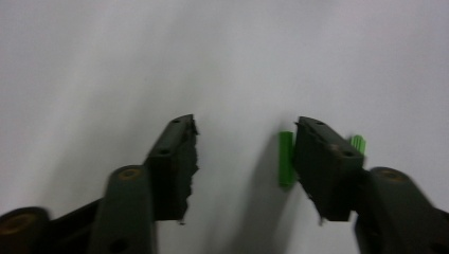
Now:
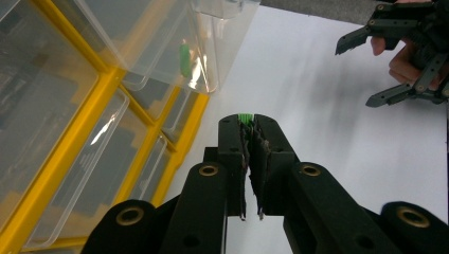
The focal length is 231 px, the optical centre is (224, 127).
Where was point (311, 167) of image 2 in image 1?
on the gripper
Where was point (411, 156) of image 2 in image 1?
out of view
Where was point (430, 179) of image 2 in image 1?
out of view
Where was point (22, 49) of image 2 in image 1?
out of view
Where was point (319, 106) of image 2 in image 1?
out of view
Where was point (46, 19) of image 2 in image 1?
out of view
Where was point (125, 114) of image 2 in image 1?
out of view
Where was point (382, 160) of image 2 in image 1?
[416, 15]
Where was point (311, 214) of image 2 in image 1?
on the gripper
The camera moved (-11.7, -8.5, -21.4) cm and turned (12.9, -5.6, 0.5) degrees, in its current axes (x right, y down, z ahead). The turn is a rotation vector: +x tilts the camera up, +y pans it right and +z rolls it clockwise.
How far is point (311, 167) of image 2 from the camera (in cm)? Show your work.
Same point in image 1: it moves with the camera, so can't triangulate
Estimated depth: about 7.5 cm
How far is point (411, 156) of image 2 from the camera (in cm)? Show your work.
Same point in image 1: out of view, so can't triangulate
Estimated depth: about 34.4 cm
